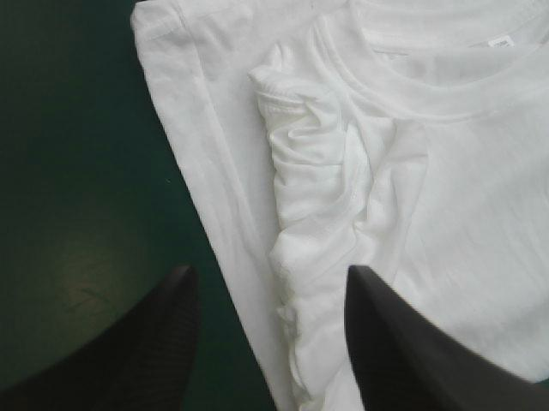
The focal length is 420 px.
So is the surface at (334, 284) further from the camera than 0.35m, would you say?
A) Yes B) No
B) No

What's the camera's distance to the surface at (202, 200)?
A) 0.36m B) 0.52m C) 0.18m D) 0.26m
D) 0.26m

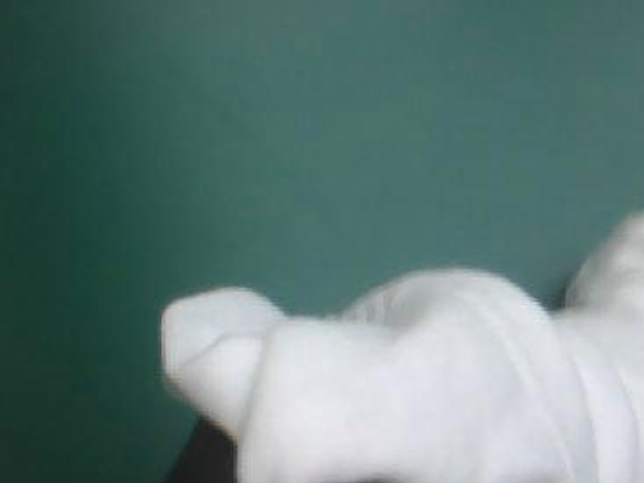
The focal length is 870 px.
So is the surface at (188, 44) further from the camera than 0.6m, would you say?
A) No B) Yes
A) No

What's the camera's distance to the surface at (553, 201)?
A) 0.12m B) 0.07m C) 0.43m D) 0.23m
C) 0.43m

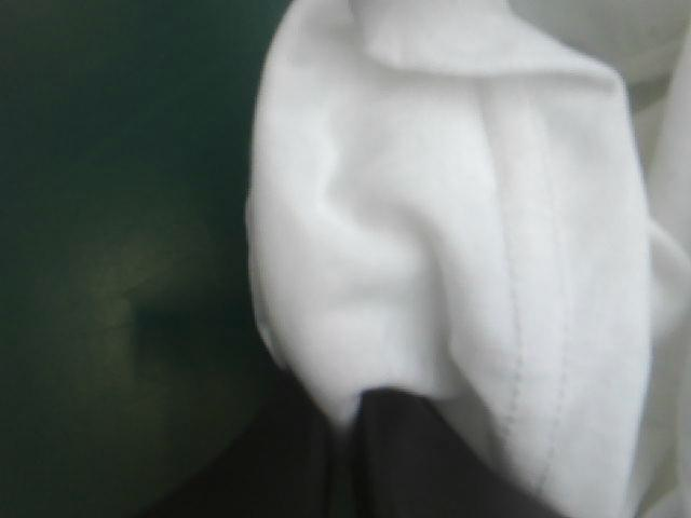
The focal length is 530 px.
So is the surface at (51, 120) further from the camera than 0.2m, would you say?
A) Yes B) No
B) No

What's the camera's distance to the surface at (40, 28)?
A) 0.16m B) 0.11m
B) 0.11m

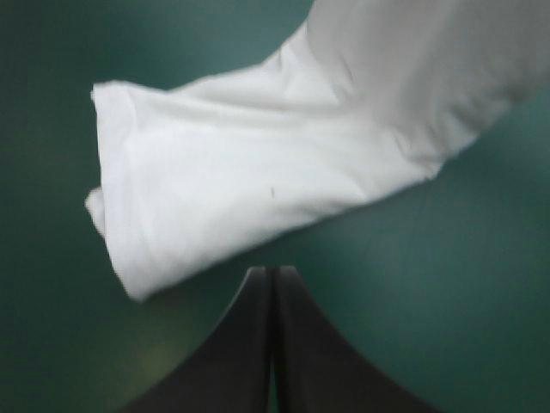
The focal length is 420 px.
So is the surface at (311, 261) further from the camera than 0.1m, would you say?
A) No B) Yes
B) Yes

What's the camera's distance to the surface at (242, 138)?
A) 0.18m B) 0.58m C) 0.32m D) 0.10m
C) 0.32m

